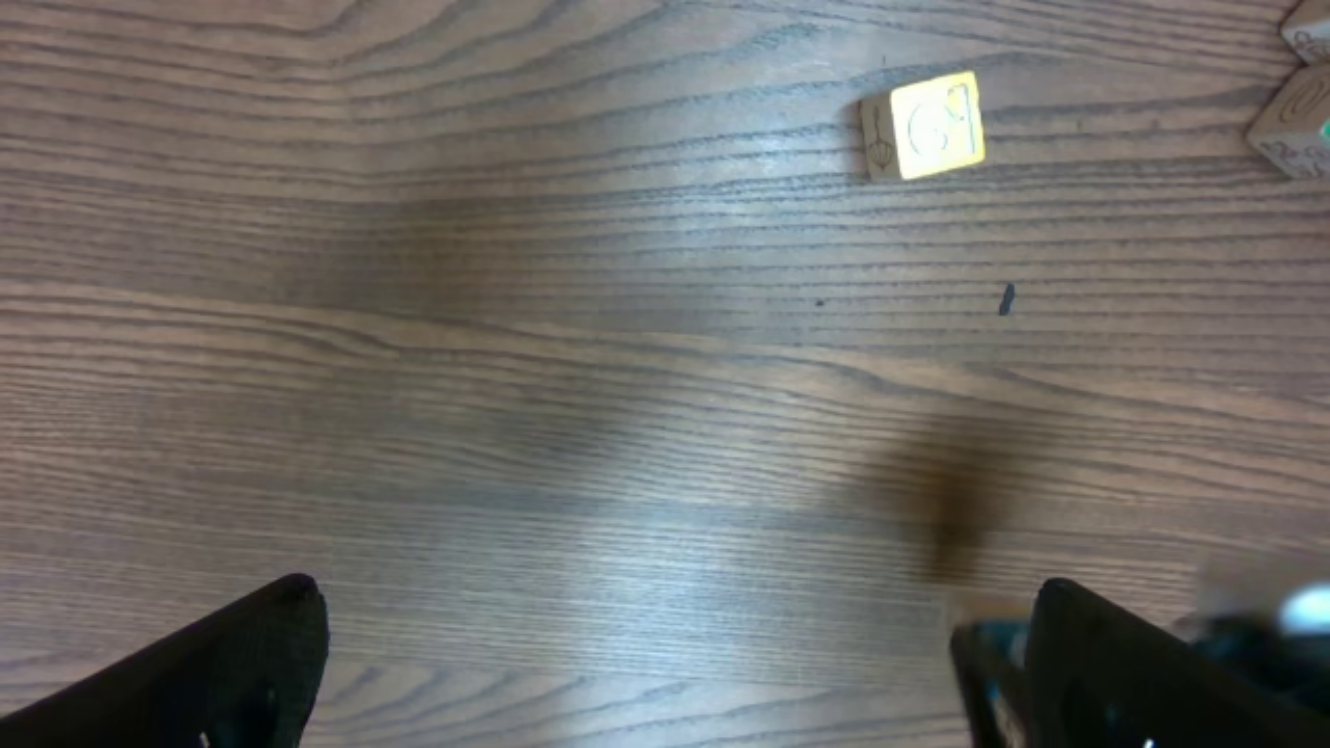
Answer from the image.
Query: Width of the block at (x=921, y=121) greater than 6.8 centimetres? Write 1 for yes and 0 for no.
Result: 0
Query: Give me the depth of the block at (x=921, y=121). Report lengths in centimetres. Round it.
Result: 22
